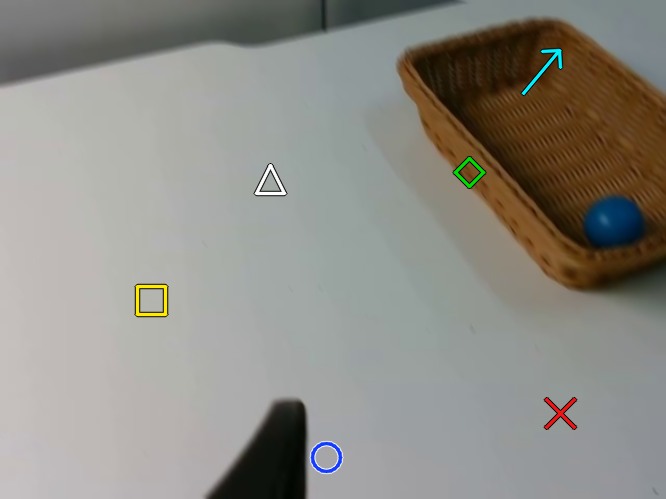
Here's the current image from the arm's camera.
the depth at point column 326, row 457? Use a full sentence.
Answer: Point column 326, row 457 is at a depth of 39.1 cm.
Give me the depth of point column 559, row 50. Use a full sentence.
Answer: In camera coordinates, point column 559, row 50 has a depth of 63.8 cm.
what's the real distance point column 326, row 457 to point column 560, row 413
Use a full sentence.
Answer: Point column 326, row 457 and point column 560, row 413 are 15.6 cm apart.
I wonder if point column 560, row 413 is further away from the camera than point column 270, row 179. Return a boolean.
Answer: false
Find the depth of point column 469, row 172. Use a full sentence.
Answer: Point column 469, row 172 lies at roughly 55.2 cm from the camera.
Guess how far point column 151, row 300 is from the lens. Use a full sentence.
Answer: The distance from the camera to point column 151, row 300 is 47.2 cm.
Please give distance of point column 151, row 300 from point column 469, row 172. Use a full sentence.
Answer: The Euclidean distance from point column 151, row 300 to point column 469, row 172 measures 28.3 cm.
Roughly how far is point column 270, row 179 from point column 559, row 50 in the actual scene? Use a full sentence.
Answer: Measured in 3D, the distance from point column 270, row 179 to point column 559, row 50 is 31.8 cm.
